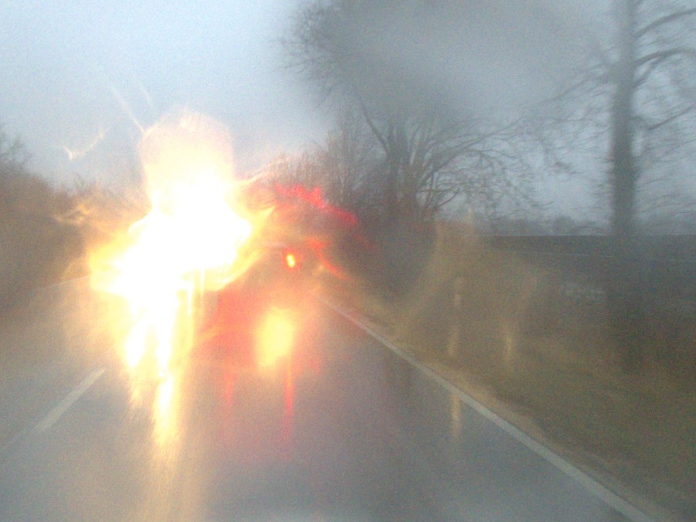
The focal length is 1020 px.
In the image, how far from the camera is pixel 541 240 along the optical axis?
22.0m

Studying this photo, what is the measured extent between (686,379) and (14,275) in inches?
1128

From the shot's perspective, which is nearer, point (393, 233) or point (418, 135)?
point (418, 135)

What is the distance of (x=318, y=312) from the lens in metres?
18.5

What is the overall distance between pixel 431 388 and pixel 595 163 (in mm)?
3821

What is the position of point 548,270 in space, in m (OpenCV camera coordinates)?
(4.25, 0.19, 22.16)

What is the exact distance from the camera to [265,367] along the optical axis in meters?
18.4

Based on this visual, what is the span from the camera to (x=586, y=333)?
799 inches

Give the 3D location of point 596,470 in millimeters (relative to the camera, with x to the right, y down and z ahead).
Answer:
(1710, 1379, 7234)

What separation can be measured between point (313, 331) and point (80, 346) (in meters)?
5.62

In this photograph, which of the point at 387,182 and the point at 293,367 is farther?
the point at 387,182

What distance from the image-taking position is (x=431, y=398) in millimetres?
13998

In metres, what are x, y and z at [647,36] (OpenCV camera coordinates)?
(4.03, -2.90, 14.08)

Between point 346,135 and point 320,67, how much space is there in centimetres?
2851

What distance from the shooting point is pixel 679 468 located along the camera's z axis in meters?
7.31

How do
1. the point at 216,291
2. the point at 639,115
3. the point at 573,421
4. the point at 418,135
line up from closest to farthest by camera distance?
1. the point at 573,421
2. the point at 639,115
3. the point at 216,291
4. the point at 418,135

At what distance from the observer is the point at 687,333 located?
1537cm

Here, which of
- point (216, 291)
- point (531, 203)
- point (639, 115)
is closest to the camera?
point (639, 115)

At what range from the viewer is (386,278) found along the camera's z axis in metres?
31.4

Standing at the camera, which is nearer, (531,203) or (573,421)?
(573,421)

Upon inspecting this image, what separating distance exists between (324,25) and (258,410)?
16.8 m

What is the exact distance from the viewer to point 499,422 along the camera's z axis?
30.1 feet

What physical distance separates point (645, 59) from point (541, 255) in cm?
833
